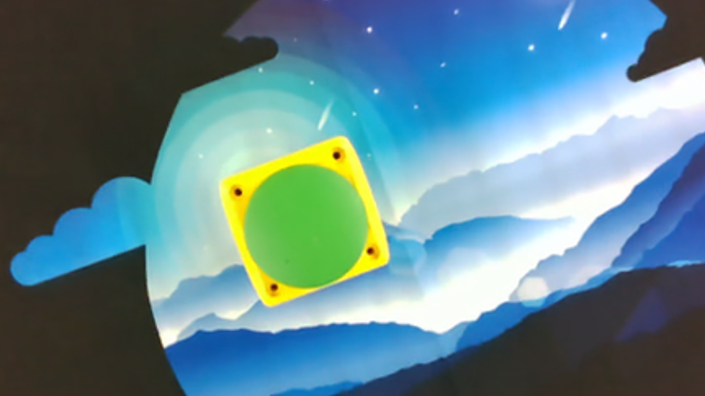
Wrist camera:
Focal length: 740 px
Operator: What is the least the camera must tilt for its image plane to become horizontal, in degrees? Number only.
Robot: 7
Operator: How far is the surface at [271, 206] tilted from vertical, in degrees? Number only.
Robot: 87
